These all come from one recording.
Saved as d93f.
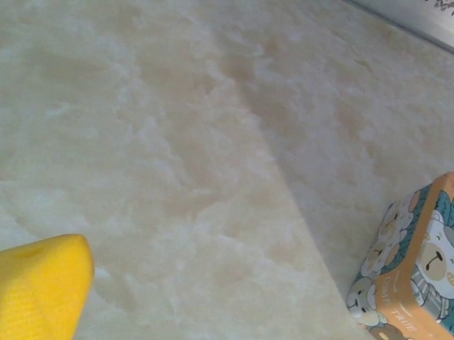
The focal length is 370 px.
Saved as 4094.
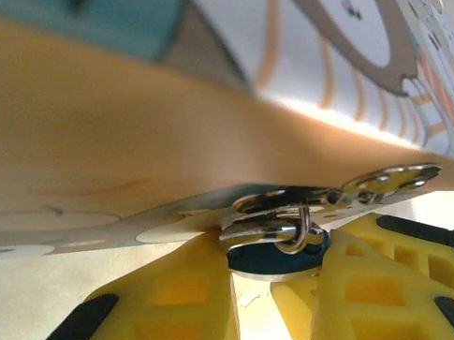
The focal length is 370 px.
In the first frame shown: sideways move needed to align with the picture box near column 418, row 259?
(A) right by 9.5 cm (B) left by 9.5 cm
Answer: (A)
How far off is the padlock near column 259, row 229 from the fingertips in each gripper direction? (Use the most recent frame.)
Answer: left by 0.3 cm; up by 1.9 cm; back by 1.1 cm
